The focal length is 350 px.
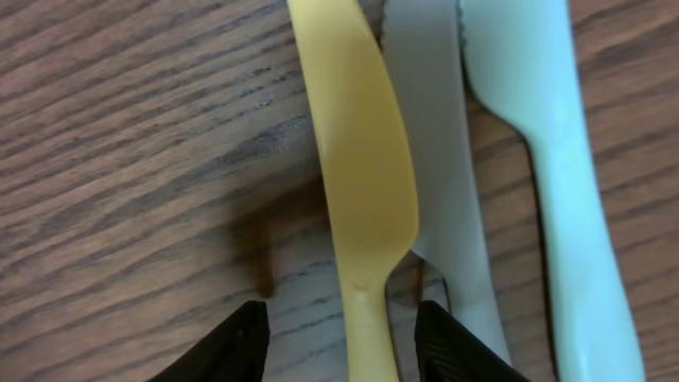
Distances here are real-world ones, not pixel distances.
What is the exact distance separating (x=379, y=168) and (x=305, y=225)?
2.6 cm

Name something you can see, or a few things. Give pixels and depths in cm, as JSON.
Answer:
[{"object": "pale blue utensil", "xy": [551, 191], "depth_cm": 8.7}, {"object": "grey knife", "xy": [440, 181], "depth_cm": 8.9}, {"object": "yellow knife", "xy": [360, 181], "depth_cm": 8.8}]

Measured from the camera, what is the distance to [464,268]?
9.5cm

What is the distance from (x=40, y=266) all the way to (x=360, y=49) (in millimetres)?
112

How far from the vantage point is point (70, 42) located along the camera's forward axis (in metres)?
0.081

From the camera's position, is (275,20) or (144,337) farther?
(144,337)

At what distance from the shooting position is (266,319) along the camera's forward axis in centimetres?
10.2

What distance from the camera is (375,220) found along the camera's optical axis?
0.091 m

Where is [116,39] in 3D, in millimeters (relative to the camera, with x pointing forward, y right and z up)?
(81, -52, 35)

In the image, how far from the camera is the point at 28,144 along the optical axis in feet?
0.295

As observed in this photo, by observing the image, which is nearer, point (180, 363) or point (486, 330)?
point (180, 363)

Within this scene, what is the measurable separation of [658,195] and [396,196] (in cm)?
6.9

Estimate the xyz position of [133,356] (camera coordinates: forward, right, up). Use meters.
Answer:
(0.113, -0.067, -0.055)

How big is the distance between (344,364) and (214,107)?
3.44 inches

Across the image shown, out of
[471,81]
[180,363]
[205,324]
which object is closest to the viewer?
[180,363]

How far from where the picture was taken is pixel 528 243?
9.5cm

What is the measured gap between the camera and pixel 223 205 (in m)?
0.094

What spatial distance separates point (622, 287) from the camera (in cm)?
9.7
